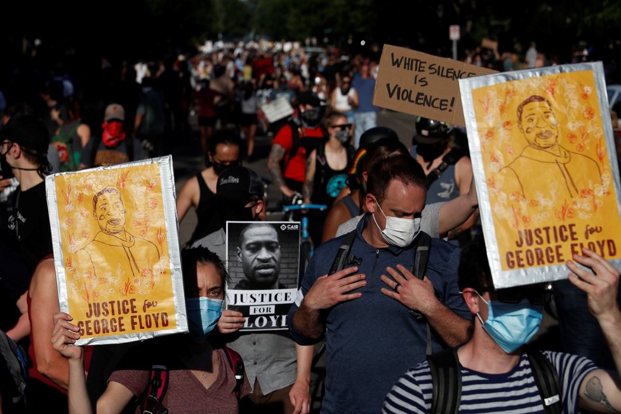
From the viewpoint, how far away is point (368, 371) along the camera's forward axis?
11.5 ft

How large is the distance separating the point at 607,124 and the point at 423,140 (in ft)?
11.6

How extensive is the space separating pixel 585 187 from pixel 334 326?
1.35m

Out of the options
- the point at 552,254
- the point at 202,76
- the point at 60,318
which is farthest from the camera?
the point at 202,76

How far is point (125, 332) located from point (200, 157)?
1721cm

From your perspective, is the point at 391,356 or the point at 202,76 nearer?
the point at 391,356

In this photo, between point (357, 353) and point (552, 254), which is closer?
point (552, 254)

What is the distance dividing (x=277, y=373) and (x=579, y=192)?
7.72 feet

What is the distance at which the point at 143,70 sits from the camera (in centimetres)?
3481

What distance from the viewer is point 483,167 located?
2.73 m

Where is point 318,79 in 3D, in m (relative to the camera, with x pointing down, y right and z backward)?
(-3.52, 0.22, -23.14)

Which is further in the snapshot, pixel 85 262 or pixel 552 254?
pixel 85 262

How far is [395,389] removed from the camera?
294cm

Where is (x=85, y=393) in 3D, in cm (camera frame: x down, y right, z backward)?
(72, -87, -326)

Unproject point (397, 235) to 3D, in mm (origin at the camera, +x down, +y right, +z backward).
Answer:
(121, 372, -3611)

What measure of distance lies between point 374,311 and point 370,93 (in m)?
11.6

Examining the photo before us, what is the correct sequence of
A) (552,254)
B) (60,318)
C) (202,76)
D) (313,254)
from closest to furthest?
1. (552,254)
2. (60,318)
3. (313,254)
4. (202,76)

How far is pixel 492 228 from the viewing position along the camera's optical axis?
8.87 ft

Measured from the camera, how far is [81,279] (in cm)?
324

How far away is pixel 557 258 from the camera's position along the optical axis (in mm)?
2703

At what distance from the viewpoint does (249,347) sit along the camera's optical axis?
459cm

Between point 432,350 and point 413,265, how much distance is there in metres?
0.37

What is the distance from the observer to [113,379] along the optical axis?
3320 millimetres
